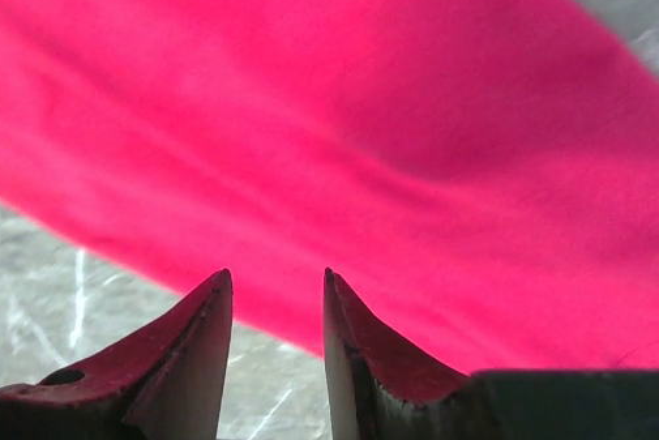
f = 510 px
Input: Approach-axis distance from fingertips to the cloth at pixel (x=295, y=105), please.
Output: Approx. 2.1 inches.
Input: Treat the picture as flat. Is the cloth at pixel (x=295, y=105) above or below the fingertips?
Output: Above.
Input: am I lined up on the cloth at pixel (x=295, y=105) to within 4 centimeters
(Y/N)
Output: Y.
